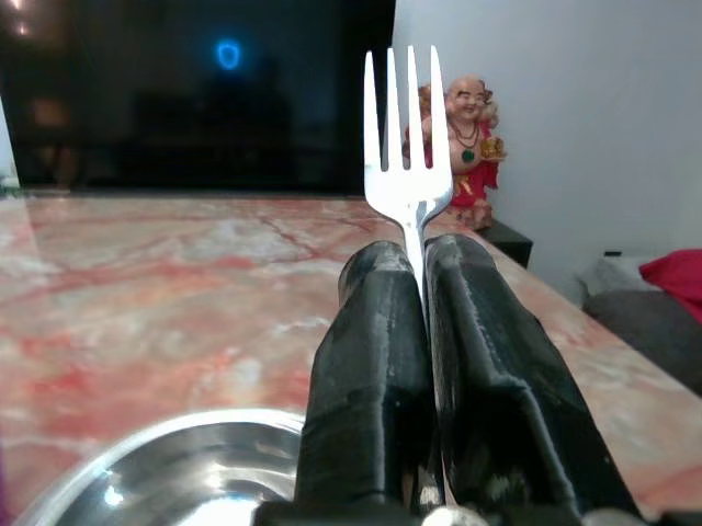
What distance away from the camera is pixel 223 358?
0.39 m

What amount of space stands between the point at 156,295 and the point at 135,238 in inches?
8.70

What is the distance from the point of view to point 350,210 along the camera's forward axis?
89.1 cm

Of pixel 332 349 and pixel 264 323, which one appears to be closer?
pixel 332 349

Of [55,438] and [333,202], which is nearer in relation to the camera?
[55,438]

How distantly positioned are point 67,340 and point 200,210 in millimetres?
470

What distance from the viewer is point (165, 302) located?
484 mm

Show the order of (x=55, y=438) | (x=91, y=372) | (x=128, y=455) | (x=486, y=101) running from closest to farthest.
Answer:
(x=128, y=455), (x=55, y=438), (x=91, y=372), (x=486, y=101)

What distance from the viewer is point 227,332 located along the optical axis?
1.426 feet

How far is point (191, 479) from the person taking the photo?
0.23m

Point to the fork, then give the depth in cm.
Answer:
(409, 189), 11.5 cm

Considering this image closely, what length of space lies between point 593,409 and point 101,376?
1.343 feet

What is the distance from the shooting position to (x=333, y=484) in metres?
0.06

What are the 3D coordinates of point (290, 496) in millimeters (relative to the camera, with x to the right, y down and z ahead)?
(-33, 126, 233)

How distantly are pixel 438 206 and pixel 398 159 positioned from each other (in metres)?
0.02

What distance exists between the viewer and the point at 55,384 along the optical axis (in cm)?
34.9

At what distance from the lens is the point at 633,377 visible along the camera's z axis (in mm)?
408

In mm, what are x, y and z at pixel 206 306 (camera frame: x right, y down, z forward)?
(-160, 50, 484)
